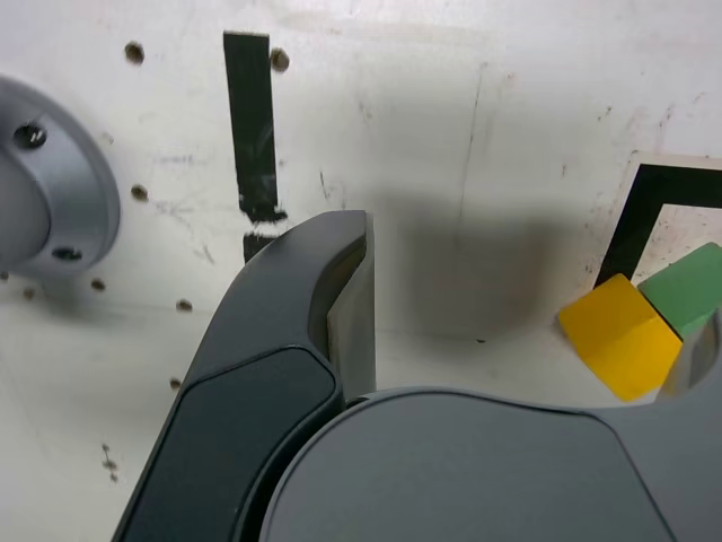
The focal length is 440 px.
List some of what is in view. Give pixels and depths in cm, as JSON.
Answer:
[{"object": "yellow cube", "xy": [619, 334], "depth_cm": 21.4}, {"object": "green cube", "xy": [689, 289], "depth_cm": 21.0}]

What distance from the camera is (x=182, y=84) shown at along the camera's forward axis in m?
0.194

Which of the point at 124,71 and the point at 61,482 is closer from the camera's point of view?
the point at 124,71

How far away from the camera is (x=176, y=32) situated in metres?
0.183

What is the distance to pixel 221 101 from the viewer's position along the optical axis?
0.646 ft

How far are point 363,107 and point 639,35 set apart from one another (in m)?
0.113

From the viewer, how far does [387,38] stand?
7.08 inches

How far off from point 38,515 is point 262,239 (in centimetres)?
36.7

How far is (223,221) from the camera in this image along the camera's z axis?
0.228 m

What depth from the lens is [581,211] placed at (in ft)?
0.695

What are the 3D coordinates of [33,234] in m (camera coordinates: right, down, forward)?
(-0.161, -0.019, 0.217)

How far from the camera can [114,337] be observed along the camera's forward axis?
10.79 inches

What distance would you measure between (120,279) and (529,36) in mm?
240

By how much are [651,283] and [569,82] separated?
0.370ft

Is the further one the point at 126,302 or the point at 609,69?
the point at 126,302

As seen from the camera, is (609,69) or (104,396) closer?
(609,69)

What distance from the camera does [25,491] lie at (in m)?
0.371

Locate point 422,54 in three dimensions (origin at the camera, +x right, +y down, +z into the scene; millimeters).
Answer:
(27, -90, 182)
